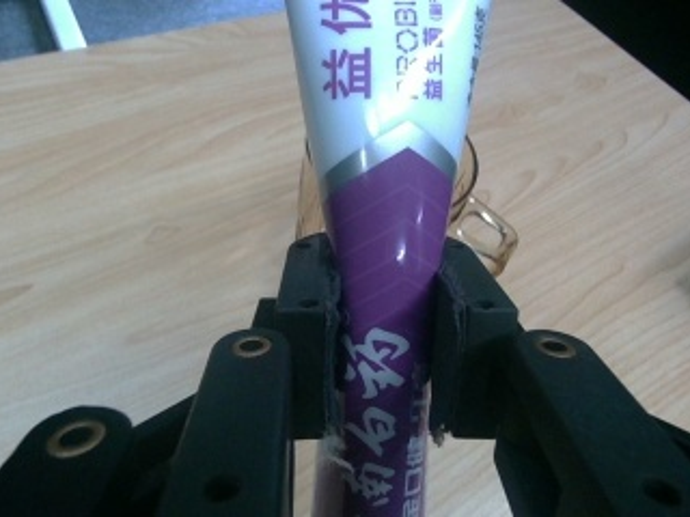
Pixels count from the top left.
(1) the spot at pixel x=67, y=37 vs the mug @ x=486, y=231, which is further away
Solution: In this photo, of the spot at pixel x=67, y=37 and the mug @ x=486, y=231, the more distant one is the spot at pixel x=67, y=37.
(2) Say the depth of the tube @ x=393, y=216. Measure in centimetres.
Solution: The camera sees the tube @ x=393, y=216 at a depth of 7.7 cm.
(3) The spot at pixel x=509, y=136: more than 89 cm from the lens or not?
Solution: No
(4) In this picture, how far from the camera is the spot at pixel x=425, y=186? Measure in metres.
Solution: The spot at pixel x=425, y=186 appears at a camera distance of 0.077 m.
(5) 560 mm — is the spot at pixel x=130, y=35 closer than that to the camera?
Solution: No
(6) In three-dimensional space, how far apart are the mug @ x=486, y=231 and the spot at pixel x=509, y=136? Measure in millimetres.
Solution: The distance separating the mug @ x=486, y=231 and the spot at pixel x=509, y=136 is roughly 203 mm.
